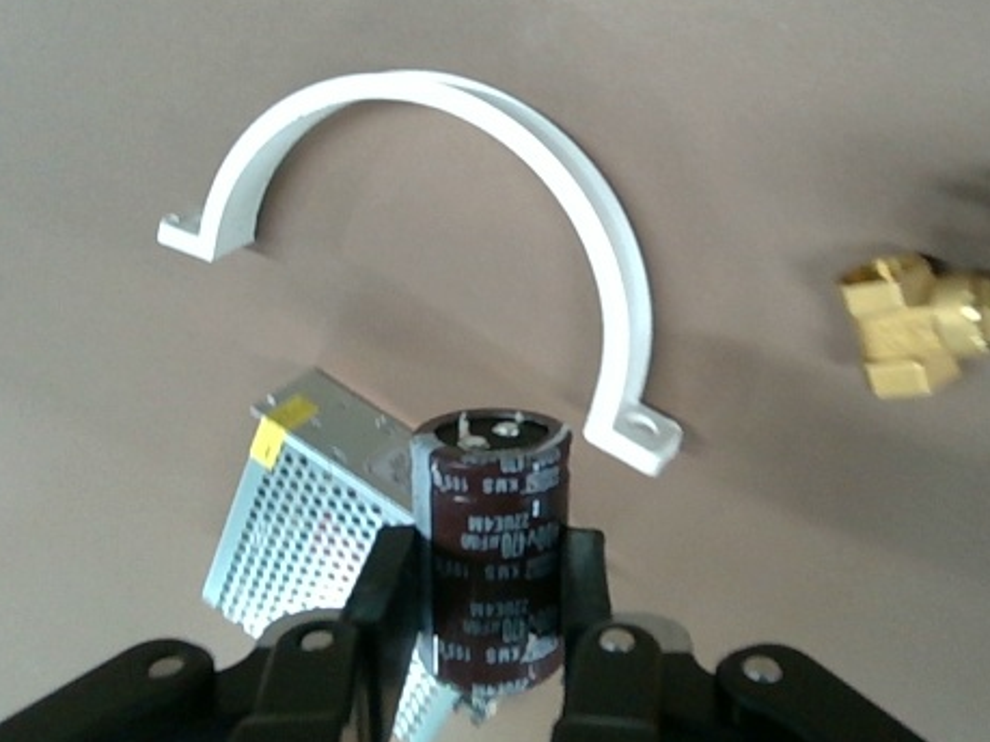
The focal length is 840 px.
The picture puts the capacitor at a depth of fourteen centimetres.
Width-wise, the capacitor comes in at two centimetres.
The distance of the white curved clamp at column 568, row 175 from the capacitor at column 497, row 540 is about thirteen centimetres.
The longest measurement of the capacitor is around five centimetres.
The range from the camera to the white curved clamp is twenty-four centimetres.
